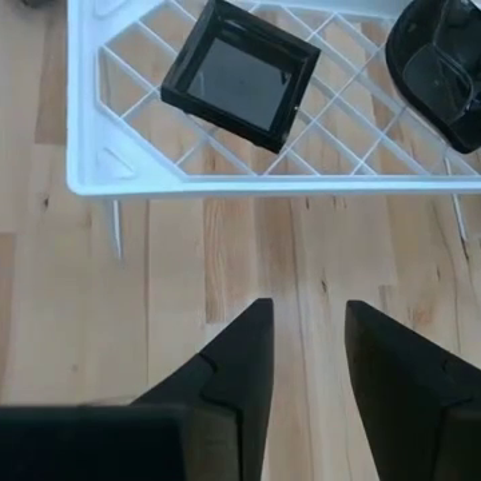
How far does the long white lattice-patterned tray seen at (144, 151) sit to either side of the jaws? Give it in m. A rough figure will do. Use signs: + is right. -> -0.07
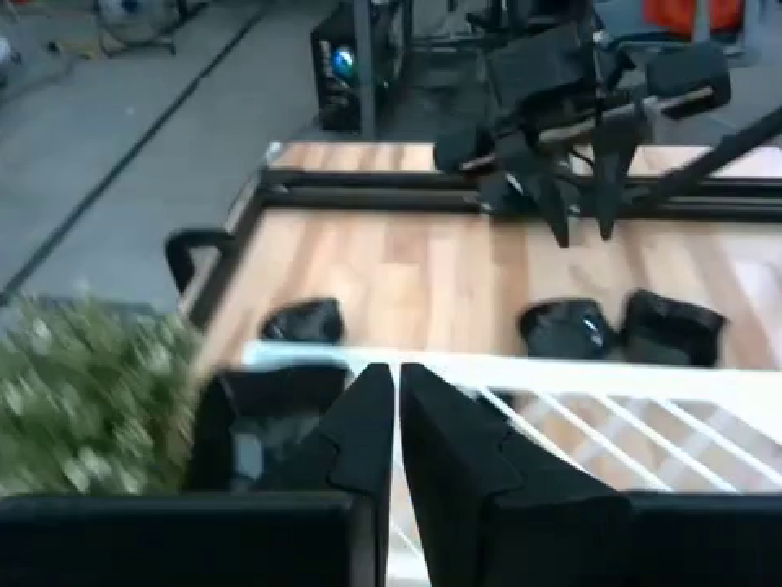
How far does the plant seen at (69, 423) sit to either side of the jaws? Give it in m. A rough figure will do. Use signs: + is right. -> -0.16
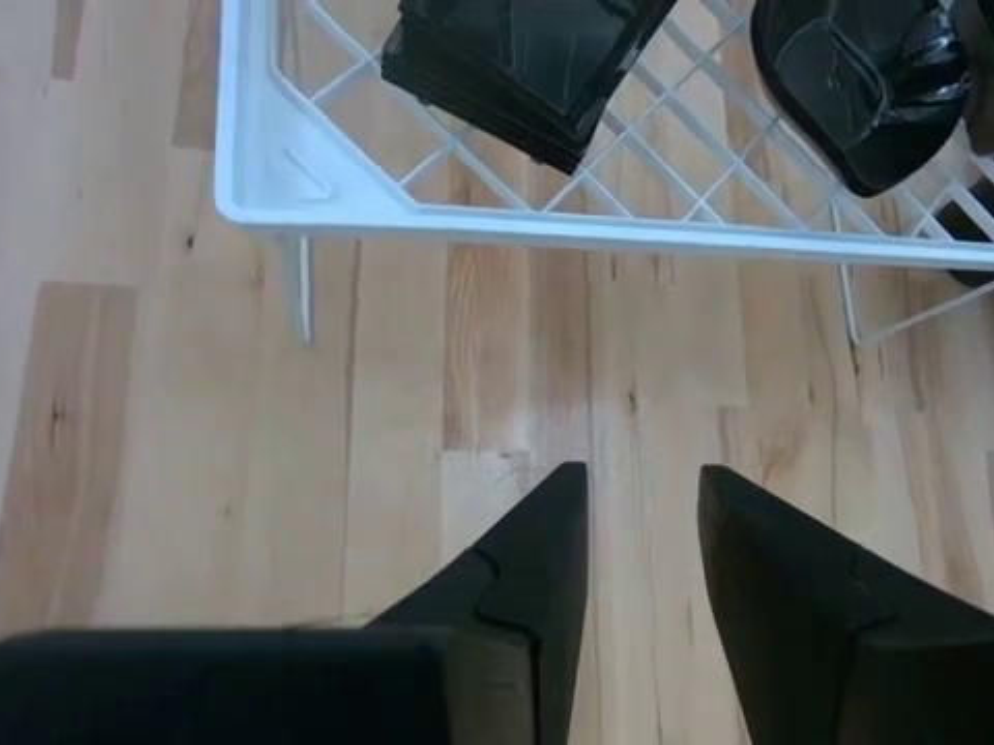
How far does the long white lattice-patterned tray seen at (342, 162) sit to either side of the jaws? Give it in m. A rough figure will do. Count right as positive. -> -0.08
